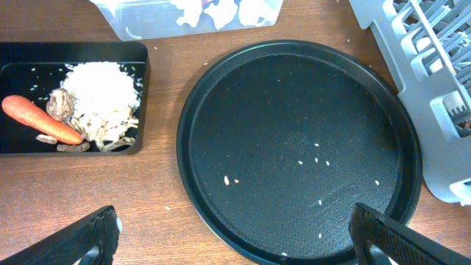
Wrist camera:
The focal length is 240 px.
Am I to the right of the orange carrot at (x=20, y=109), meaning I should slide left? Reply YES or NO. YES
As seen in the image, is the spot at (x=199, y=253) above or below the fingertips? below
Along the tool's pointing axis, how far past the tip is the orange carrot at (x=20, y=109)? 0.249 m
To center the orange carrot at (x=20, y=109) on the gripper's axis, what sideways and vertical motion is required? 0.312 m to the left and 0.047 m down
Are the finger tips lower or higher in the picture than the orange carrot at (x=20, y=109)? lower
